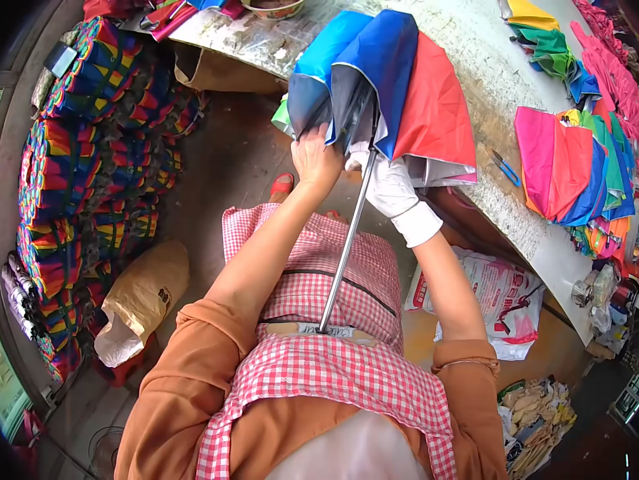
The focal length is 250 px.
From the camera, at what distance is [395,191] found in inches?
12.75

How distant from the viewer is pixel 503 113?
0.408 meters

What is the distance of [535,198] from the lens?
1.397ft

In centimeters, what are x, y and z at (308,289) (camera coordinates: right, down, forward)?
(-1.6, 6.9, 34.0)

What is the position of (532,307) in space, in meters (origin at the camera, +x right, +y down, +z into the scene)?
(1.110, 0.347, 0.880)

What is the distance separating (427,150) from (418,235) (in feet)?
0.413

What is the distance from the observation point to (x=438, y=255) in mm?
318

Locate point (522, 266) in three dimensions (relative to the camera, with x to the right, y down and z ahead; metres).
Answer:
(0.994, 0.121, 0.897)

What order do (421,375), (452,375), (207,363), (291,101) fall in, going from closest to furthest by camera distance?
(207,363)
(421,375)
(452,375)
(291,101)

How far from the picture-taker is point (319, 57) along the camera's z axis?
234 mm

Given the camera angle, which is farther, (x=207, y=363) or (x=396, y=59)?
(x=396, y=59)

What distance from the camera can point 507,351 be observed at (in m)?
0.904

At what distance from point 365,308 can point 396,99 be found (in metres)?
0.301

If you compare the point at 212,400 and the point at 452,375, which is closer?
the point at 212,400

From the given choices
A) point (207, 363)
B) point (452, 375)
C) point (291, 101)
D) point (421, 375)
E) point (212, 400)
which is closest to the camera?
point (212, 400)

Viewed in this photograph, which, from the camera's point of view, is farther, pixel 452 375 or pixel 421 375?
pixel 452 375

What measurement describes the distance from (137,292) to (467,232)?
5.265ft

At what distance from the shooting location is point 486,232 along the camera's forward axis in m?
1.114

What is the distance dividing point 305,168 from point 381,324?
0.264 metres

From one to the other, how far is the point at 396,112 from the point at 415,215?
15.4 cm

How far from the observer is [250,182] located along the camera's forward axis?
118.9 cm

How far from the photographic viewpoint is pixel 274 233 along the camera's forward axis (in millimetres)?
315

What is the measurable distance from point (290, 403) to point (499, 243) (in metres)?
1.322
